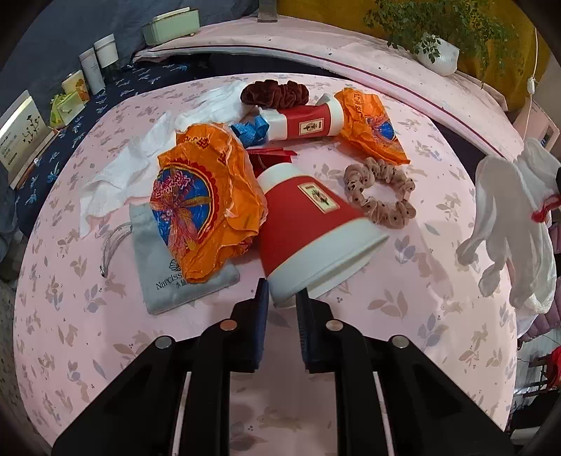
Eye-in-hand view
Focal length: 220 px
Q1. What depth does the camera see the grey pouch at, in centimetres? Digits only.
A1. 13.9

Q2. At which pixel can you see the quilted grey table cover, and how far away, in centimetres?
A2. not in frame

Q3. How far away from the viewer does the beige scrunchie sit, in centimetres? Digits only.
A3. 18.9

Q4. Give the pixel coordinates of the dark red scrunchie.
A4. (273, 92)

